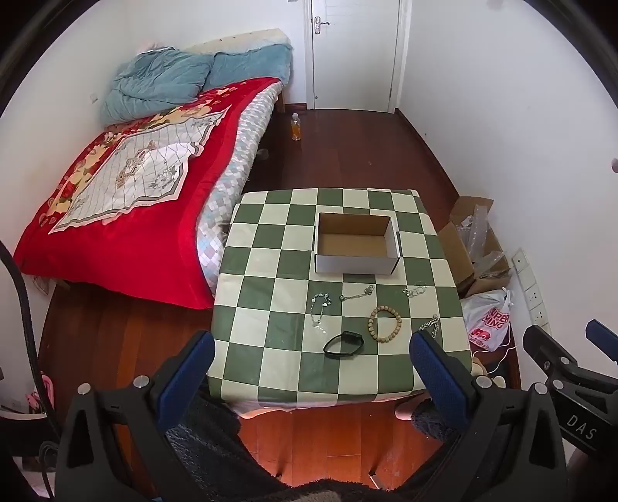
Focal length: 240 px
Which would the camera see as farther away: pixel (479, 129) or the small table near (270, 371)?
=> Probably pixel (479, 129).
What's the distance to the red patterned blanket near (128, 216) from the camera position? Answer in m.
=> It's about 0.563 metres away.
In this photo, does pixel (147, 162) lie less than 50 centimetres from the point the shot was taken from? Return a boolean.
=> false
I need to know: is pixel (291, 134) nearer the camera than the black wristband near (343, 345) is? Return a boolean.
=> false
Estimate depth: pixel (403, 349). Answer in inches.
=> 16.5 inches, roughly.
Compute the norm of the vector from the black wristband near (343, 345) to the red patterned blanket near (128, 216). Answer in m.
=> They're about 0.705 metres apart.
